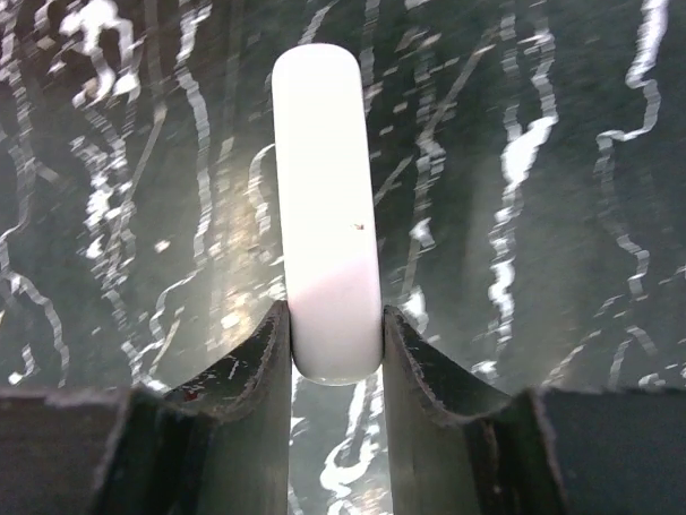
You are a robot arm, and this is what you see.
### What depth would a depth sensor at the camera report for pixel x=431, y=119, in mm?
183 millimeters

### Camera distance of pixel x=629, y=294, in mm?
189 millimeters

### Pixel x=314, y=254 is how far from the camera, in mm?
133 millimeters

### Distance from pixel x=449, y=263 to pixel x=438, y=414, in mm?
141 millimeters

